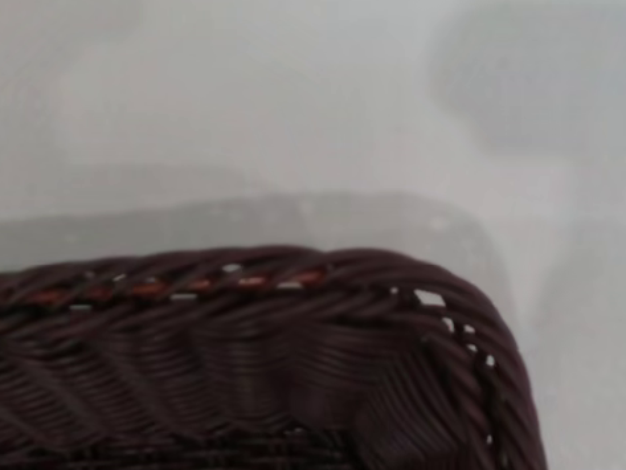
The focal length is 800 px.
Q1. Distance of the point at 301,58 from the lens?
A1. about 29.4 centimeters

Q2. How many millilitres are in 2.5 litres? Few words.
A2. 2500 millilitres

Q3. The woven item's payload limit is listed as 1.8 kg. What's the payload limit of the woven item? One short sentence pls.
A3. Its payload limit is 1.8 kg.

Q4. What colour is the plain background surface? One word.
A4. Grey

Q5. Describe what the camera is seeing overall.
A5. A dark brown woven basket fills the lower left of the frame, with its braided rim and one rounded corner in view. It's against a plain pale grey surface with soft shadows on it. The image is somewhat blurry.

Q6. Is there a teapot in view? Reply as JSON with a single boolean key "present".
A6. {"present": false}

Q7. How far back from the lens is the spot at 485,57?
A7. about 29.3 centimeters

